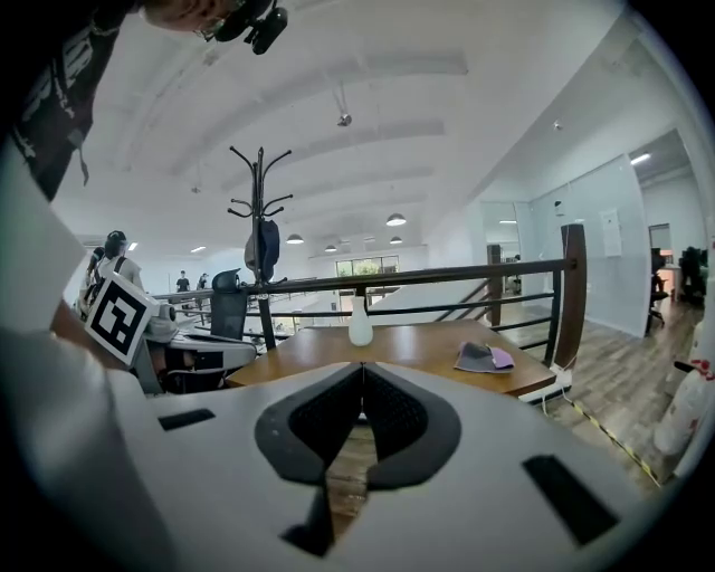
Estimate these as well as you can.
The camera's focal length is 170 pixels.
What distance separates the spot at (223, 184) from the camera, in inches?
about 132.1in
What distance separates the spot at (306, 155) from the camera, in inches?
about 124.6in
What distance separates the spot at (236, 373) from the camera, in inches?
about 18.8in
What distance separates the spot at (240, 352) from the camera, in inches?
about 6.5in
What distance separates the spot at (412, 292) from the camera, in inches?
about 99.7in
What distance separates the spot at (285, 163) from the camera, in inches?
about 129.2in
